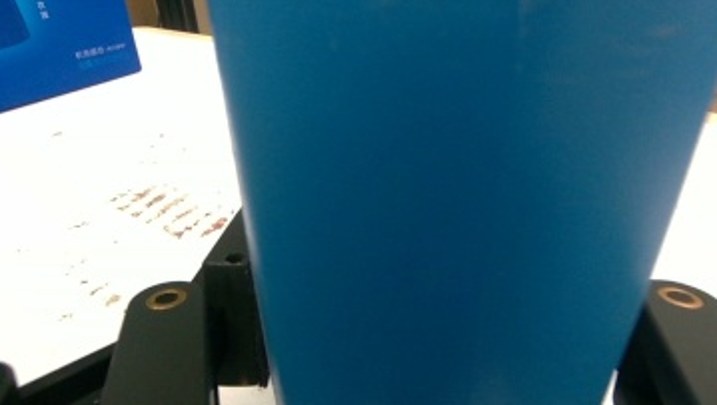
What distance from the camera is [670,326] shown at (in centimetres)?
6.4

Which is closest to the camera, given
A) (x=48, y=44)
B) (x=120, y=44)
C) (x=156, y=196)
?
(x=156, y=196)

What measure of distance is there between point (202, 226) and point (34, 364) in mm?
86

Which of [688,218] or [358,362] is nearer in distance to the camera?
[358,362]

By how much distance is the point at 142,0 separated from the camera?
153.5 cm

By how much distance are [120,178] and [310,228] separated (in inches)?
9.46

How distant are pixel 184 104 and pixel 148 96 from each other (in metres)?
0.043

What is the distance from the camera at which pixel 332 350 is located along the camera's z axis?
0.056 meters

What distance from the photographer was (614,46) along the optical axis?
3.6 cm

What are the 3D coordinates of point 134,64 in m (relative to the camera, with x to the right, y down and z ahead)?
(-0.220, -0.135, 0.421)

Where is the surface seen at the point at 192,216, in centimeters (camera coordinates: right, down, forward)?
(-8.2, 0.7, 21.5)

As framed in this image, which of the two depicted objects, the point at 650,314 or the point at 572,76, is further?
the point at 650,314

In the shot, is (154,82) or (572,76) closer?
(572,76)

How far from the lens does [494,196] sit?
0.042 m

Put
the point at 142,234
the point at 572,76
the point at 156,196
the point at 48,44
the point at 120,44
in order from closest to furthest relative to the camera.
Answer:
1. the point at 572,76
2. the point at 142,234
3. the point at 156,196
4. the point at 48,44
5. the point at 120,44

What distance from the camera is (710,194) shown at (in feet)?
0.741

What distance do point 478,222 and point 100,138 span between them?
0.318 metres

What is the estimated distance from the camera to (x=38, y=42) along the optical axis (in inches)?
13.51

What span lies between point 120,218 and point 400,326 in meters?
0.204

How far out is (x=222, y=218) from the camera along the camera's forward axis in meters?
0.213

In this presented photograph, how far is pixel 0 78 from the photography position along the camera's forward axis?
330 millimetres

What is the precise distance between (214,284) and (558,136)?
61 mm

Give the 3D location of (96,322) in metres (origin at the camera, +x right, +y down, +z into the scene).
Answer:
(-0.096, 0.044, 0.159)
